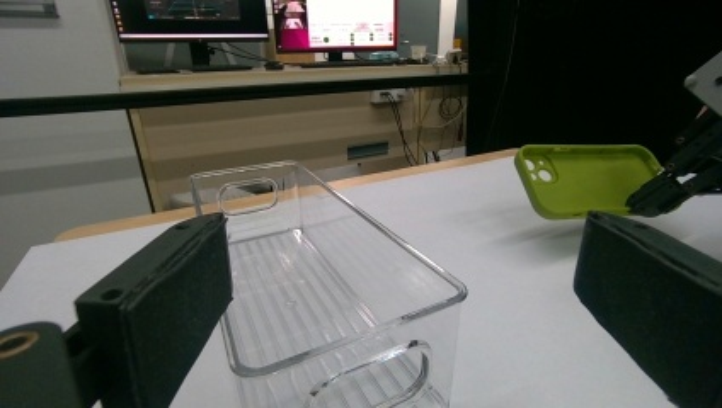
The range from the camera to the case at (x=588, y=177) is 0.35 m.
From the lens, the spot at pixel (x=113, y=22) is about 1.43 m away.
The spot at pixel (x=419, y=107) appears at a camera distance of 1.72 m.
The Euclidean distance from the case at (x=588, y=177) to the spot at pixel (x=159, y=50) measures 2.07 m.
In this image, the depth of the spot at pixel (x=372, y=29) is roughly 1.79 m.
The range from the camera to the spot at pixel (x=159, y=50) is 1.84 m.
Looking through the camera, the spot at pixel (x=399, y=72) is about 1.63 m away.
For the spot at pixel (x=227, y=79) versus the spot at pixel (x=164, y=55), the deeper object is the spot at pixel (x=164, y=55).
